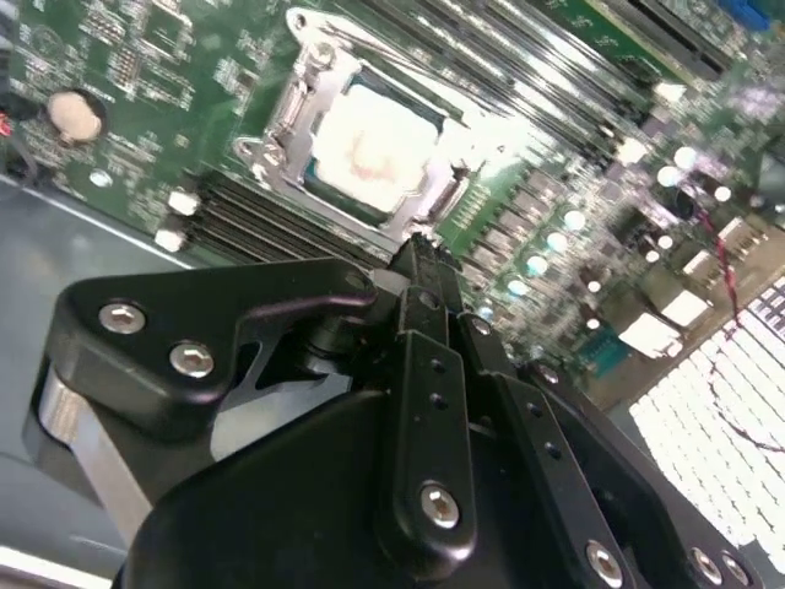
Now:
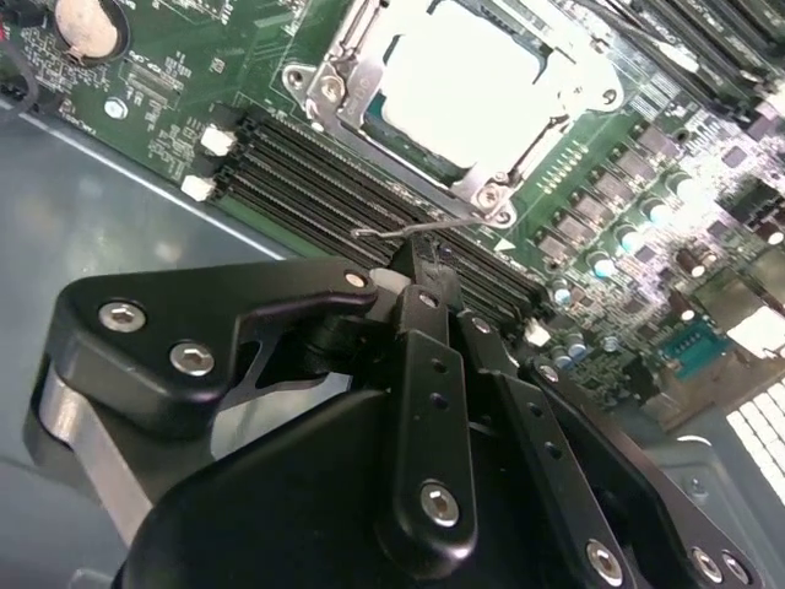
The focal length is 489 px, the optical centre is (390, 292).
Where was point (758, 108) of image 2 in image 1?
[614, 156]
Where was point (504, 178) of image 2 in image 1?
[424, 218]
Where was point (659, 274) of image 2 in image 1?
[567, 289]
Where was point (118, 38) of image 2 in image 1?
[100, 124]
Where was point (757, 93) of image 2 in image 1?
[611, 144]
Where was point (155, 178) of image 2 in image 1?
[134, 232]
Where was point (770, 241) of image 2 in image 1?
[648, 258]
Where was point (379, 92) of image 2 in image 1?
[312, 156]
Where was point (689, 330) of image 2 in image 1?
[601, 337]
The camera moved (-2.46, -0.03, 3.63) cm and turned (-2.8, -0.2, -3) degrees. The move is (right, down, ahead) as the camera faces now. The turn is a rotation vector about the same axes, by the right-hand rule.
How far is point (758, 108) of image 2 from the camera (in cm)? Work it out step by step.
Same point in image 1: (614, 156)
Lens distortion: small
With the camera's turn undone = (614, 156) rotated by (2.8, 0.2, 3) degrees = (627, 142)
Disparity in x = 627 − 758 = -131 px
Pixels from centre = 627 − 390 = 237 px
Depth = (focal length × move right − pixels from centre × move ahead) ÷ disparity = (489 × (-2.46) − 237 × 3.63) ÷ (-131) = (-1202.94 − 860.31) ÷ (-131) = -2063.25 ÷ (-131) = 15.8 cm
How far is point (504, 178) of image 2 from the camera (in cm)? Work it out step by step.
Same point in image 1: (424, 218)
Lens distortion: small
With the camera's turn undone = (424, 218) rotated by (2.8, 0.2, 3) degrees = (431, 195)
Disparity in x = 431 − 504 = -73 px
Pixels from centre = 431 − 390 = 41 px
Depth = (focal length × move right − pixels from centre × move ahead) ÷ disparity = (489 × (-2.46) − 41 × 3.63) ÷ (-73) = (-1202.94 − 148.83) ÷ (-73) = -1351.77 ÷ (-73) = 18.5 cm
